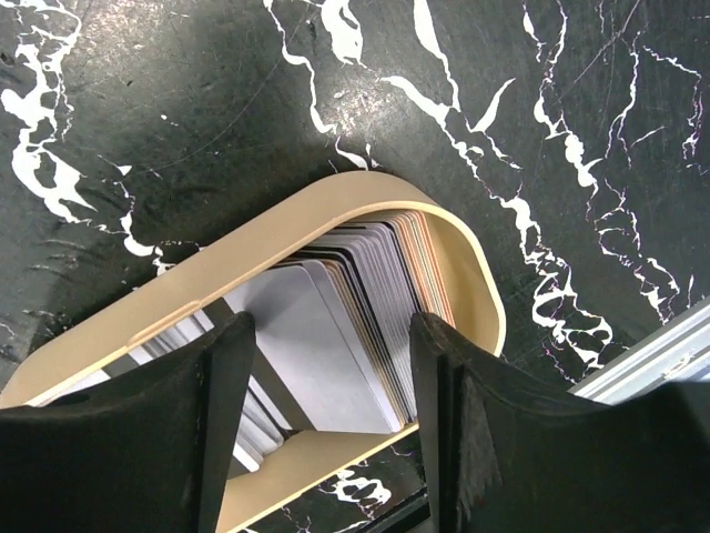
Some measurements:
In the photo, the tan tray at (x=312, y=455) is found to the left of the gripper.
